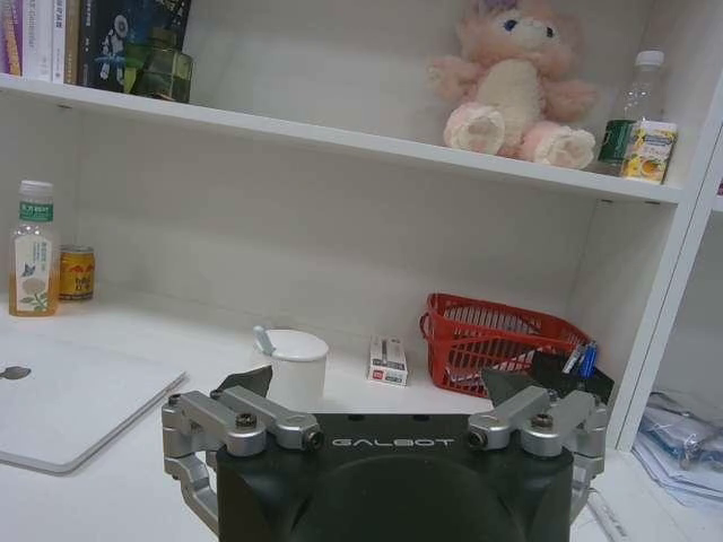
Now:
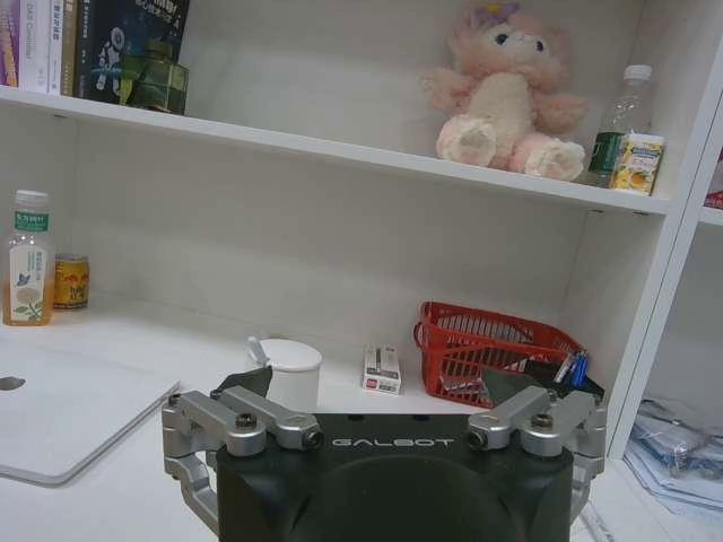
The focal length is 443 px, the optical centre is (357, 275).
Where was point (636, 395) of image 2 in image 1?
[645, 387]
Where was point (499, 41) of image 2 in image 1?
[508, 27]
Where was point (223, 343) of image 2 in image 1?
[228, 334]
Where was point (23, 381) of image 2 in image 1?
[29, 370]
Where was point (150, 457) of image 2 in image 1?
[153, 451]
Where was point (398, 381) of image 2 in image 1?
[404, 372]
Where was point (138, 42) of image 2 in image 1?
[141, 30]
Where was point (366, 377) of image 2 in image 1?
[372, 368]
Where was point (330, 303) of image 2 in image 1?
[335, 294]
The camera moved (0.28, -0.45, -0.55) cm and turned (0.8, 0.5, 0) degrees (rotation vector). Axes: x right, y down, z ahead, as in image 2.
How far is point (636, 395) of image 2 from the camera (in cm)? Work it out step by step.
Match in image 1: (645, 387)
Lens distortion: small
Corrected for the turn = (645, 387) rotated by (-0.8, -0.5, 0) degrees = (641, 393)
Parallax in x = 641 - 636 = 5 px, too small to triangulate
Depth by eye: about 57.5 cm
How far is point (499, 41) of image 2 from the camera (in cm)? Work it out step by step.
Match in image 1: (508, 27)
Lens distortion: small
Corrected for the turn = (508, 27) rotated by (-0.8, -0.5, 0) degrees = (503, 36)
Parallax in y = 36 - 41 = -5 px, too small to triangulate
Depth by eye: about 65.0 cm
